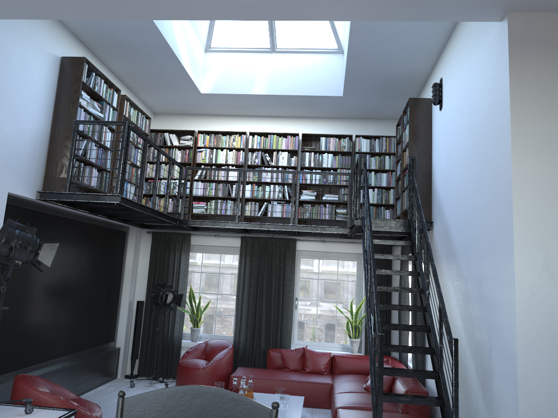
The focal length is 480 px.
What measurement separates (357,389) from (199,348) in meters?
2.67

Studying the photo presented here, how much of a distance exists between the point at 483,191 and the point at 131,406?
11.8 feet

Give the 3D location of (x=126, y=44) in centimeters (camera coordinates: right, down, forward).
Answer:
(-194, -184, 613)

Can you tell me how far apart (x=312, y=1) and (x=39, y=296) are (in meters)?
4.51

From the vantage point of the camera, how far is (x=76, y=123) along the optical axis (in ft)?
17.8

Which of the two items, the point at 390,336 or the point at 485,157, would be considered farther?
the point at 390,336

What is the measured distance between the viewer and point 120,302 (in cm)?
788

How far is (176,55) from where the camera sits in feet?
20.9

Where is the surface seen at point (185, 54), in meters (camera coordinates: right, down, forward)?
(-1.30, -1.89, 6.74)

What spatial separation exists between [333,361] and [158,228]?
11.9 ft

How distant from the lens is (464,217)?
4618mm

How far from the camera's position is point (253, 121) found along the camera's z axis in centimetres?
857

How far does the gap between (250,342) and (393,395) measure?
414 cm

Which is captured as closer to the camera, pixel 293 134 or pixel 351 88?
pixel 351 88

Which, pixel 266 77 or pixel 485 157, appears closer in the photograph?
pixel 485 157

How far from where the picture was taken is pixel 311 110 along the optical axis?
8.14 metres

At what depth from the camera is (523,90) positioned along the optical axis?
3.56 metres

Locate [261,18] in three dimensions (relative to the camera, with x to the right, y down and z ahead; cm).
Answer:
(-15, -141, 398)

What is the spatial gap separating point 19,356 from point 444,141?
5.32 metres

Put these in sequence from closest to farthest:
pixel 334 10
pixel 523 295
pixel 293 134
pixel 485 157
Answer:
pixel 523 295 < pixel 334 10 < pixel 485 157 < pixel 293 134

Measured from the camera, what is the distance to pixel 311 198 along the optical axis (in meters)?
7.95

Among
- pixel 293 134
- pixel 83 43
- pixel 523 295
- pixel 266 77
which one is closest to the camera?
pixel 523 295

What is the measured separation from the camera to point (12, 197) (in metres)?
5.08
